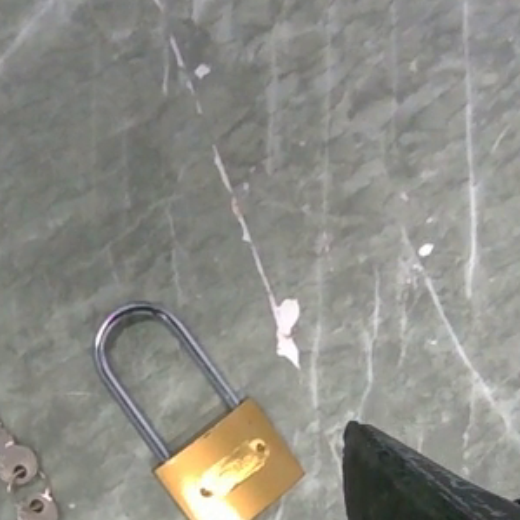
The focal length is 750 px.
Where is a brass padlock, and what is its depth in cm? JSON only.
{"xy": [230, 473], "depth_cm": 34.1}
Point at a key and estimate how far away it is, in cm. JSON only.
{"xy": [16, 456], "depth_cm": 34.1}
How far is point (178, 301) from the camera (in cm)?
35.9
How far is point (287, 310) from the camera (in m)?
0.365
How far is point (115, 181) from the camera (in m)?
0.358
